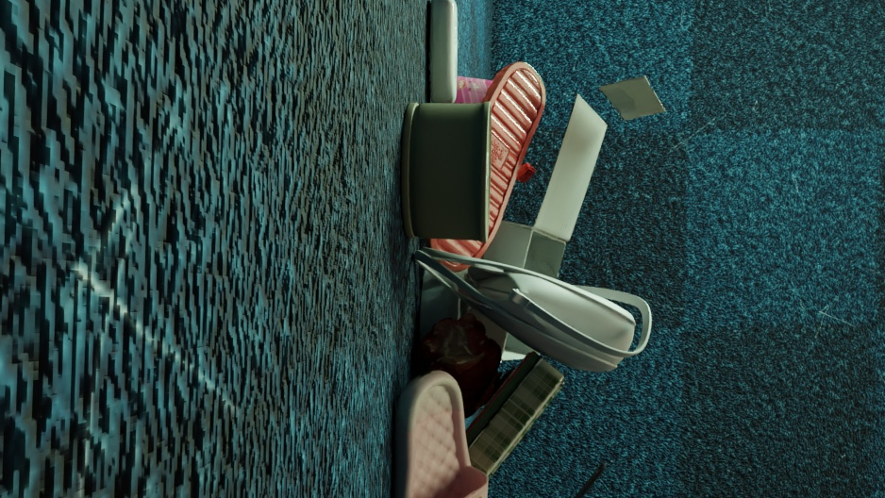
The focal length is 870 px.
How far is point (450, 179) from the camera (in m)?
0.759
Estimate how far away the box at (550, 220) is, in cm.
105.3
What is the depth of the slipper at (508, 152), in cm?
96.3
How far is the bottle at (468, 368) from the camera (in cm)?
90.5
